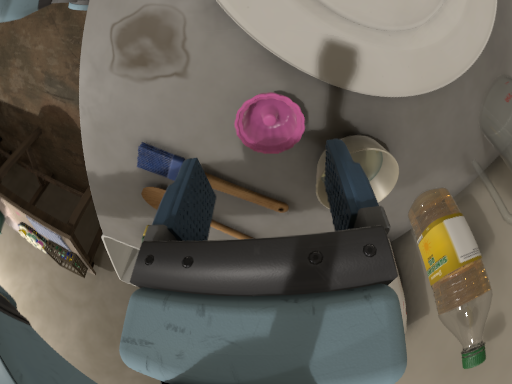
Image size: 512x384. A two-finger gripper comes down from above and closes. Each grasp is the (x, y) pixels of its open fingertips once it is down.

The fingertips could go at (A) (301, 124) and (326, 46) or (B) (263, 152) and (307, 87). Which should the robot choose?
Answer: B

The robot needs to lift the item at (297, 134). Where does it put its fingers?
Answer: [[226, 116], [313, 115]]

